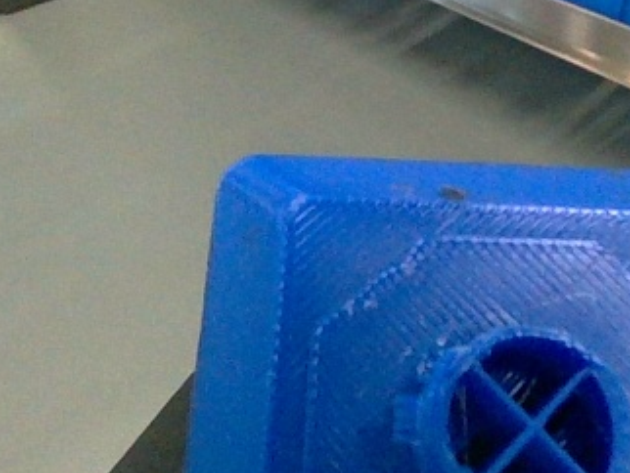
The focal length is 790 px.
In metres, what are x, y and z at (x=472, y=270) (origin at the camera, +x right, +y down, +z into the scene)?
(0.013, 0.003, 0.066)

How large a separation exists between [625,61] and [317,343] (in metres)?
1.384

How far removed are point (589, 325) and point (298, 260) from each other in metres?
0.025

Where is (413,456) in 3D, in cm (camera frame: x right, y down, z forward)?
(0.8, 1.8, 6.6)

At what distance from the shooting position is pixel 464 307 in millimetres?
66

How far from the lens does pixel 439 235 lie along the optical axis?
0.067 metres

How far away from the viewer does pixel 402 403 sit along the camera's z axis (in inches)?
2.60

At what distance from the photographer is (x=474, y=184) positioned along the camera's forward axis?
2.70 inches

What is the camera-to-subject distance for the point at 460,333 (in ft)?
0.216

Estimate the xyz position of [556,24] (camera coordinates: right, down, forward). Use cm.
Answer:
(43.9, -38.7, 138.1)

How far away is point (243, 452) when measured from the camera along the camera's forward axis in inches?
2.68

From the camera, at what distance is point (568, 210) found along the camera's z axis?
6.8cm

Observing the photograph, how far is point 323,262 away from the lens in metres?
0.067

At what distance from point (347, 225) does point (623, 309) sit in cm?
2.4

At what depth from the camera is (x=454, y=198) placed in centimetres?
6.8
